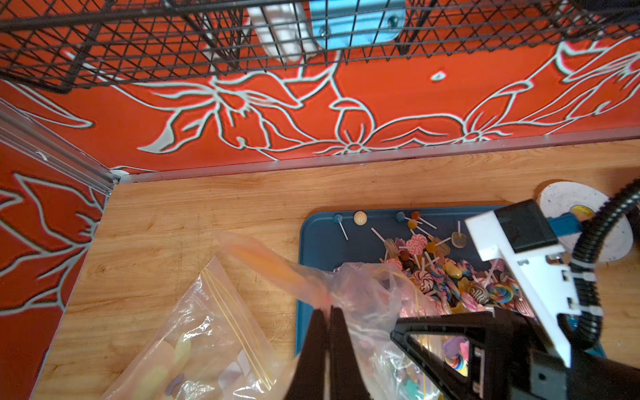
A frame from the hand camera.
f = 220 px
In image terms, is the ziploc bag at pixel (207, 357) left of the end effector? (yes/no)
Yes.
Per the end effector's camera, does it need to go up or down to point at the ziploc bag at pixel (207, 357)?
Camera frame says down.
what is distance of the ziploc bag at pixel (207, 357) to the camera
Answer in m.
0.301 metres from the camera.
